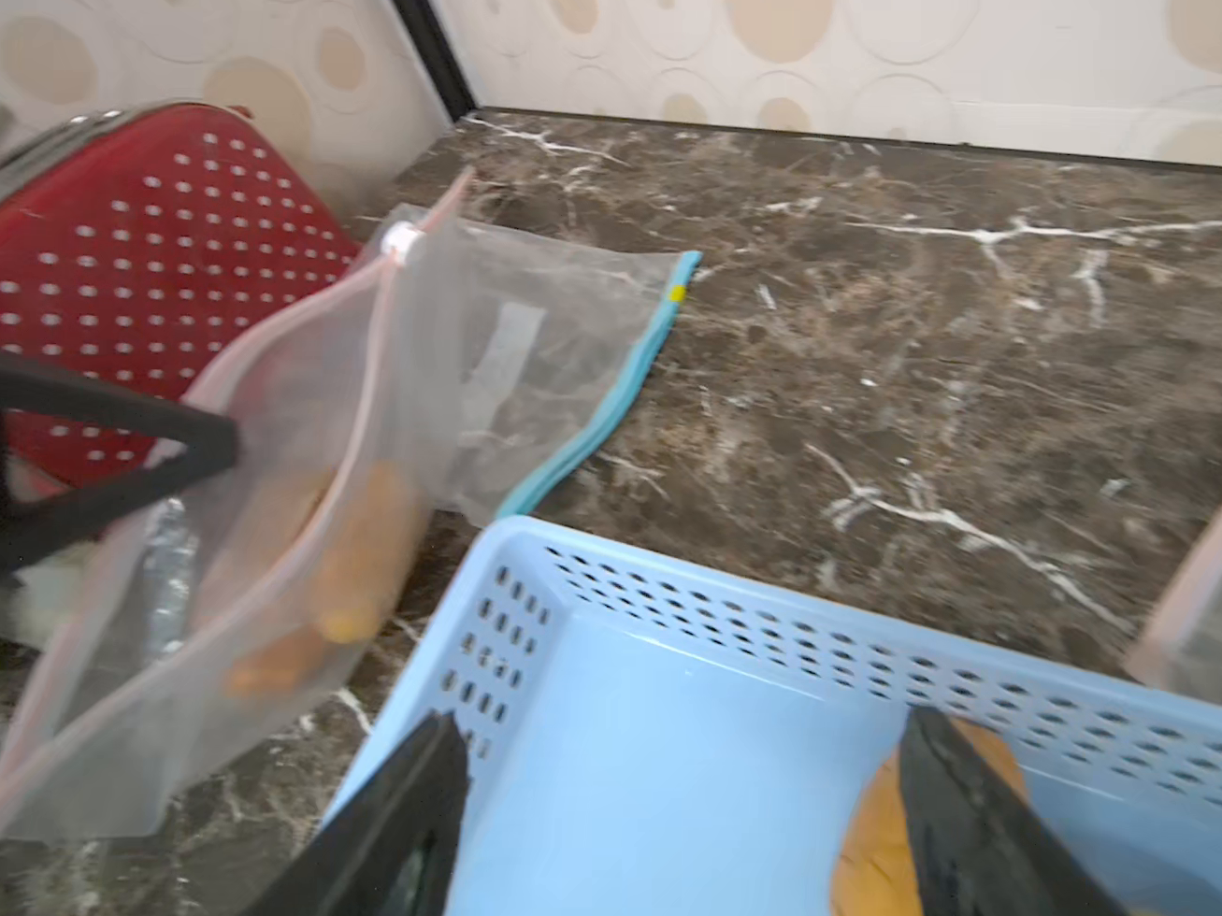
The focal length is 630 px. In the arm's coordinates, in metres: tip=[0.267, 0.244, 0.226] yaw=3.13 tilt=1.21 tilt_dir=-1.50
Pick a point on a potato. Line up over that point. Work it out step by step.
Potato: at (870, 850)
Going straight down, the gripper lands at: (800, 905)
Offset right in the picture ≈ 0.029 m
Offset up in the picture ≈ 0.010 m
Picture right, in the arm's axes = (cos(yaw), sin(yaw)) = (cos(3.13), sin(3.13)) = (-1.000, 0.012)
Picture up, in the arm's axes = (-sin(yaw), cos(yaw)) = (-0.012, -1.000)
Move = offset right × picture right + offset up × picture up = 0.029 × (-1.000, 0.012) + 0.010 × (-0.012, -1.000) = (-0.029, -0.010) m
New position = tip + move = (0.267, 0.244) + (-0.029, -0.010) = (0.238, 0.234) m
Distance to move = √((-0.029)² + (-0.010)²) = 0.031 m
Lined up before the move (within 0.02 m)? 0.031 ≥ 0.02, so no
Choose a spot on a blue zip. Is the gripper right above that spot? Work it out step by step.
Blue zip: at (560, 357)
Going straight down, the gripper lands at: (800, 905)
Offset right in the picture ≈ -0.136 m
Offset up in the picture ≈ 0.296 m
Picture right, in the arm's axes = (cos(yaw), sin(yaw)) = (cos(3.13), sin(3.13)) = (-1.000, 0.012)
Picture up, in the arm's axes = (-sin(yaw), cos(yaw)) = (-0.012, -1.000)
Move = offset right × picture right + offset up × picture up = -0.136 × (-1.000, 0.012) + 0.296 × (-0.012, -1.000) = (0.132, -0.298) m
New position = tip + move = (0.267, 0.244) + (0.132, -0.298) = (0.399, -0.054) m
Distance to move = √(0.132² + (-0.298)²) = 0.326 m
Lined up (within 0.02 m)? 0.326 ≥ 0.02, so no
